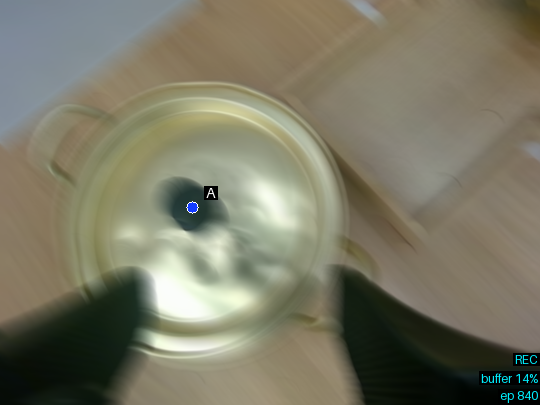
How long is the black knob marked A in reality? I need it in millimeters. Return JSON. {"result_mm": 35}
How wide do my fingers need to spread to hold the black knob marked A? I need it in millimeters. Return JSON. {"result_mm": 24}
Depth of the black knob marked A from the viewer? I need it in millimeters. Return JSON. {"result_mm": 174}
